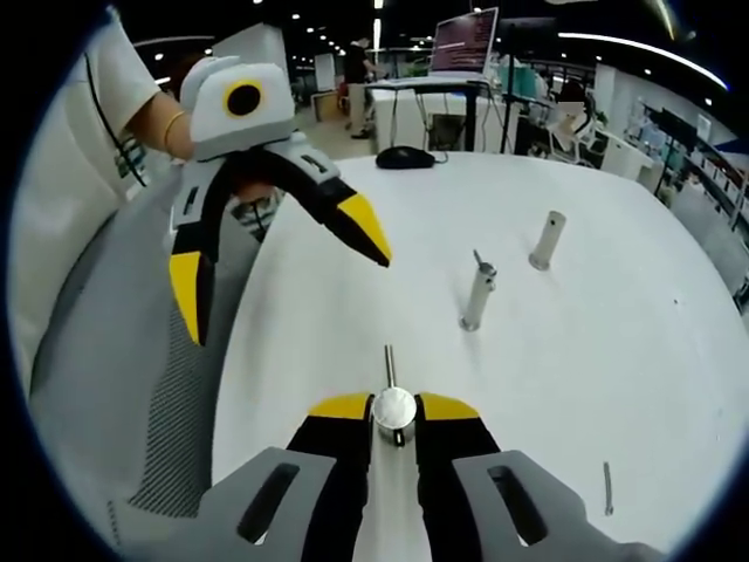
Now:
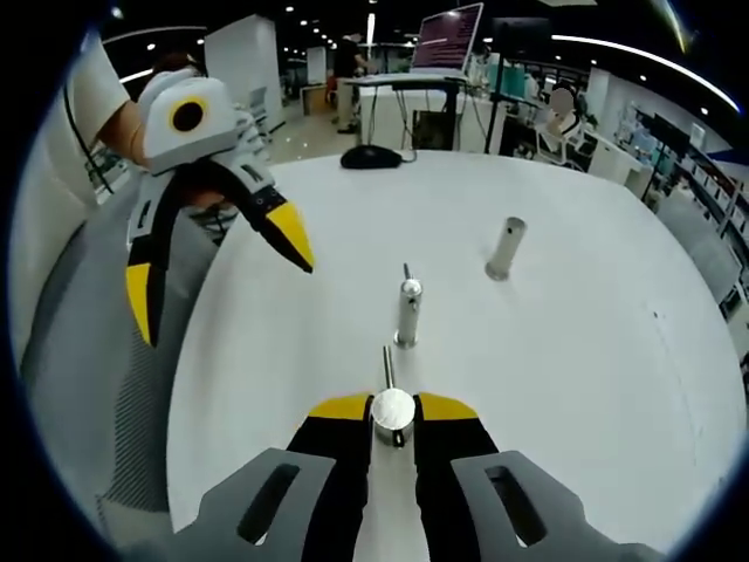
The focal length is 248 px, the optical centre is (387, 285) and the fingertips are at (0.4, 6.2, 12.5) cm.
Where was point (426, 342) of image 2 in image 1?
[486, 327]
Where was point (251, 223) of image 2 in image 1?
[313, 215]
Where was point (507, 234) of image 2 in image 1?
[550, 226]
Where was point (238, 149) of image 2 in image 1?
[292, 140]
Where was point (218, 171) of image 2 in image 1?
[273, 161]
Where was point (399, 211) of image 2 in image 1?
[442, 208]
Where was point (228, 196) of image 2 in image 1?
[285, 187]
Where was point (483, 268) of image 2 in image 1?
[527, 259]
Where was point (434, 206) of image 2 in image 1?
[474, 204]
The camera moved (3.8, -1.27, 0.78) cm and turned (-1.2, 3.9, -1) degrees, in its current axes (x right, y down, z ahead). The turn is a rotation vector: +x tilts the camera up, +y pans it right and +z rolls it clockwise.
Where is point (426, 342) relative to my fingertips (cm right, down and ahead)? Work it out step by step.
Same point in image 1: (486, 327)
Lens distortion: too large to triangulate
Depth ≈ 19.0 cm
Right of the camera ≈ 3.1 cm
Down from the camera ≈ 4.5 cm
From the fingertips = (right, down, depth) - fingertips = (3.1, 4.5, 19.0) - (0.4, 6.2, 12.5) = (2.7, -1.7, 6.5) cm
Would closing now pinch that exact spot? no
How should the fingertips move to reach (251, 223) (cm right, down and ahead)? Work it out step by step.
Same point in image 1: (313, 215)
Lens distortion: too large to triangulate
Depth ≈ 14.9 cm
Right of the camera ≈ -9.4 cm
Down from the camera ≈ -4.3 cm
From the fingertips = (right, down, depth) - fingertips = (-9.4, -4.3, 14.9) - (0.4, 6.2, 12.5) = (-9.8, -10.5, 2.4) cm
Would closing now pinch that exact spot? no
